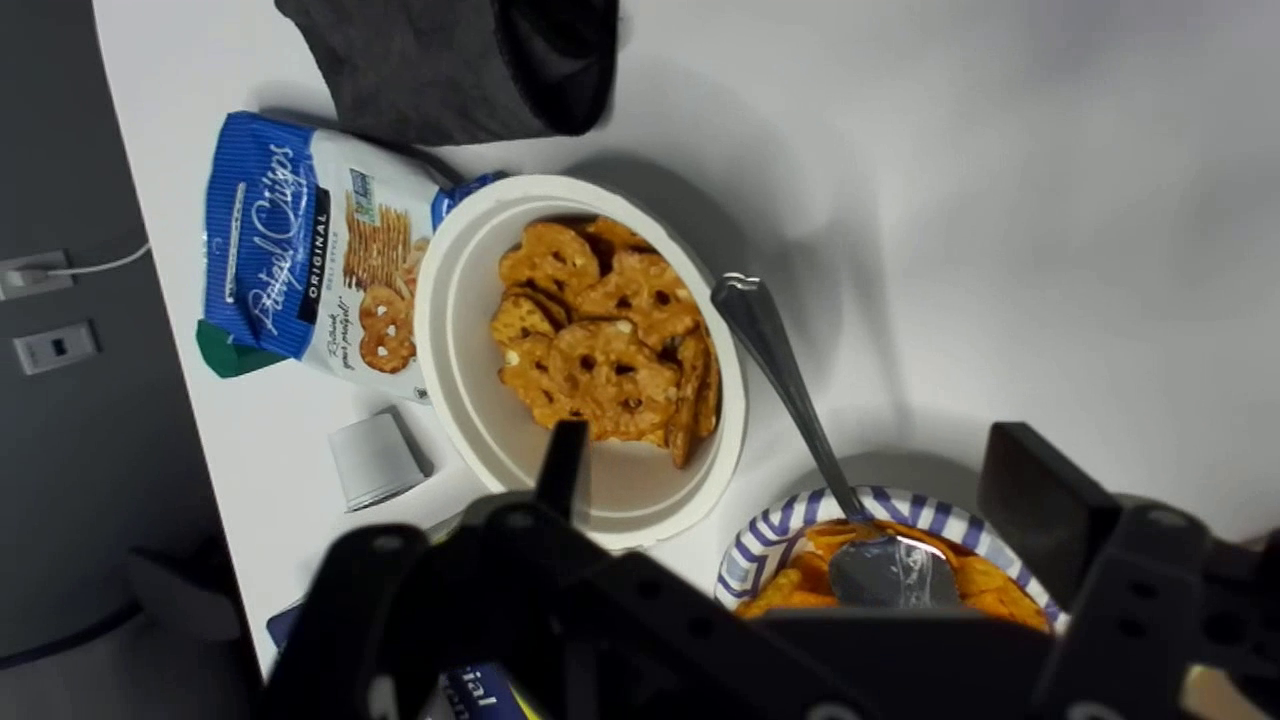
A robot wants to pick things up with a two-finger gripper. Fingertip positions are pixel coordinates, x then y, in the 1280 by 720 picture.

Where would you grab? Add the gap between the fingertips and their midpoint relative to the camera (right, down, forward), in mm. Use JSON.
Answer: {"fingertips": [[350, 395], [413, 509]], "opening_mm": 76, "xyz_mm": [-155, 53, 432]}

